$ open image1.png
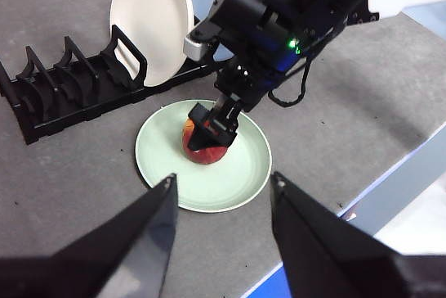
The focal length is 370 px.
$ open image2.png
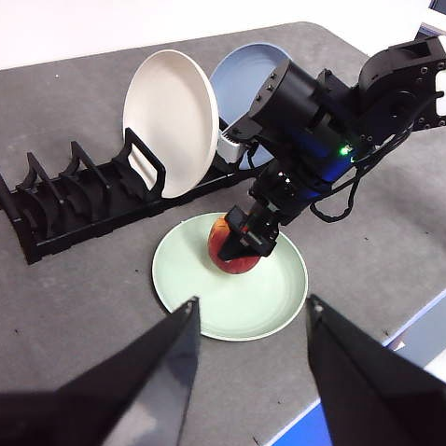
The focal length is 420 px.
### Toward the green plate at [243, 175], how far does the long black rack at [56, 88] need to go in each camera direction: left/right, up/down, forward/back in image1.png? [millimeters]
Right 256 millimeters, down 125 millimeters and forward 43 millimeters.

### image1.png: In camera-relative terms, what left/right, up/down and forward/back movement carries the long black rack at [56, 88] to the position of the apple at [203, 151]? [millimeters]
Right 199 millimeters, down 85 millimeters and forward 3 millimeters.

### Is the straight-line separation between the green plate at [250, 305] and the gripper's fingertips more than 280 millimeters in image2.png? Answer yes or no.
Yes.

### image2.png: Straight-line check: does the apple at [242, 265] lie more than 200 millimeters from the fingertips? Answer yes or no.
Yes.

